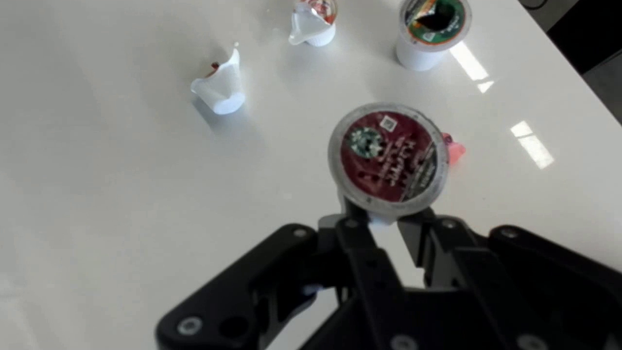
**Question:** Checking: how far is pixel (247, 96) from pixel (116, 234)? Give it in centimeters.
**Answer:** roughly 15.2 centimeters

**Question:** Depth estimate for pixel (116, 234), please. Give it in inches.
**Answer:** The camera is 11.2 inches from pixel (116, 234).

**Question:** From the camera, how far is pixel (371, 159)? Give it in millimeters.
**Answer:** It's about 144 millimeters away.

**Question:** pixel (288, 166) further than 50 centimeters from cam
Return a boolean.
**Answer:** false

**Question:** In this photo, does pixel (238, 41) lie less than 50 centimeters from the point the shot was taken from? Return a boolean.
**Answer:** true

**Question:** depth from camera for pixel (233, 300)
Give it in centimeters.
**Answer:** Close to 9.1 centimeters.

